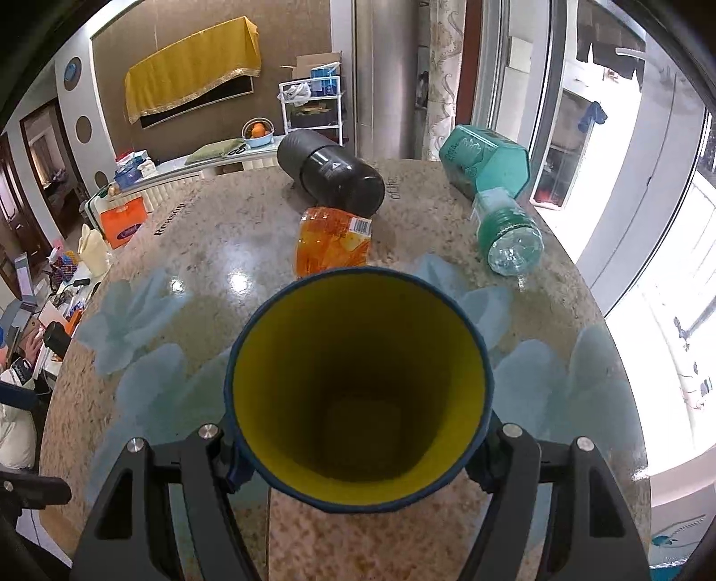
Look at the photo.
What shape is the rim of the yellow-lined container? The rim is round.
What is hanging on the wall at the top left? It is a yellow cloth draped over a dark flat panel.
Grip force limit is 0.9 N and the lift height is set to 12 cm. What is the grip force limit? The grip force limit is 0.9 N.
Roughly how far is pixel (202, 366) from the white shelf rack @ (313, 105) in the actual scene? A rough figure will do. Roughly 1526 millimetres
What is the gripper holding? A cup with a yellow inside
